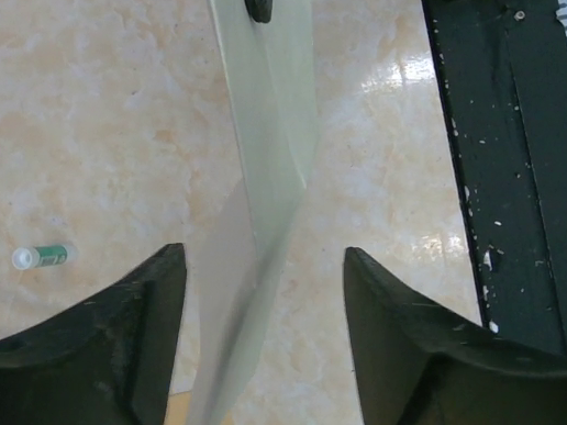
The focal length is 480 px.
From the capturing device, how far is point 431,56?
46.2 centimetres

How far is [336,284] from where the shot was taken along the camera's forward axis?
0.464 m

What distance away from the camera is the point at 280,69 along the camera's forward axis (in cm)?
15.6

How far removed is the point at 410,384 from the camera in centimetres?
8.1

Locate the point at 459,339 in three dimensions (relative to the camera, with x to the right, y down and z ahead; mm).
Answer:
(29, 21, 80)

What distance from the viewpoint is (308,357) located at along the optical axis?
1.526ft

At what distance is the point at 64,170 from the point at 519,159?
1.491 ft

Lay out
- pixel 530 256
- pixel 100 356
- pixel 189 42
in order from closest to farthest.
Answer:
pixel 100 356, pixel 530 256, pixel 189 42

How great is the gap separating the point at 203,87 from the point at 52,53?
0.577 ft

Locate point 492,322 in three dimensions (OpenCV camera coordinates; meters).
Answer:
(0.193, 0.101, 0.450)

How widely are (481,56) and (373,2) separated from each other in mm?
117

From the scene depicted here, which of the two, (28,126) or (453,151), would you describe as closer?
(453,151)

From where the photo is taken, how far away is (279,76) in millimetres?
154

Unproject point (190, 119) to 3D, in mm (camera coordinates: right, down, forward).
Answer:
(-96, -96, 482)

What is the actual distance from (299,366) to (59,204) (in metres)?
0.298

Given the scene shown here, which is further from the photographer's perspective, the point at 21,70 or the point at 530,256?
the point at 21,70

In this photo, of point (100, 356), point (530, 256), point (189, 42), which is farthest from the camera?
point (189, 42)

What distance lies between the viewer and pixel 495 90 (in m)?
0.453

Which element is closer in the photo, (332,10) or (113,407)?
(113,407)

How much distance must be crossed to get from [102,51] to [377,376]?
49.0 cm

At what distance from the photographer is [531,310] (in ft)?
1.461

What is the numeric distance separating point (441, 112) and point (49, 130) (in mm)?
404

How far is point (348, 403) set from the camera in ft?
1.511
